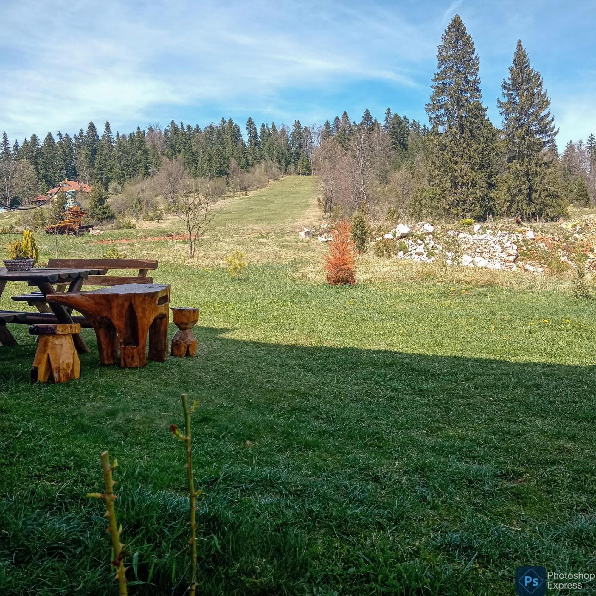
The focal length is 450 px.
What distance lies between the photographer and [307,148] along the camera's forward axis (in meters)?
74.5

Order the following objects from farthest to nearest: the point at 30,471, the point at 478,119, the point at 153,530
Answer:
the point at 478,119
the point at 30,471
the point at 153,530

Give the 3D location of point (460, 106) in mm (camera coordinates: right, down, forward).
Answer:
(10461, -12301, 28875)

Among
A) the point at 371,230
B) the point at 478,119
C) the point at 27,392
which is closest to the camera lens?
the point at 27,392

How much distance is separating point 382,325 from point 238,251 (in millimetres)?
5951

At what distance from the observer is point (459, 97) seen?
28.9 meters

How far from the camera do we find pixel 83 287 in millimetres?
9312

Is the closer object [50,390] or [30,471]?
[30,471]

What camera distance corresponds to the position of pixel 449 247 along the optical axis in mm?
14945

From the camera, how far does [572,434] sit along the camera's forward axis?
2744 mm

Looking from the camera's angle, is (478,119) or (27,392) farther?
(478,119)

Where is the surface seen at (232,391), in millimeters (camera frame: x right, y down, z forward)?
(-503, 720, 3449)

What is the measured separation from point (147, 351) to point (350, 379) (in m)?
2.07

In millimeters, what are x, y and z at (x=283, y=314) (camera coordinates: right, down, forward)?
(-236, 270, 7188)

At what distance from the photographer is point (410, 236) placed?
16609 millimetres

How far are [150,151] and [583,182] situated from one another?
4988cm

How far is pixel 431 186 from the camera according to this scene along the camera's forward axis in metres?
28.5

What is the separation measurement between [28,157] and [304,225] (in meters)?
42.2

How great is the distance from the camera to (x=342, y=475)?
2123 mm

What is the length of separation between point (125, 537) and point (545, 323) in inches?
264

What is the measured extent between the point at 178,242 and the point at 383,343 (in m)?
18.1

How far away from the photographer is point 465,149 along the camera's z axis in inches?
1092
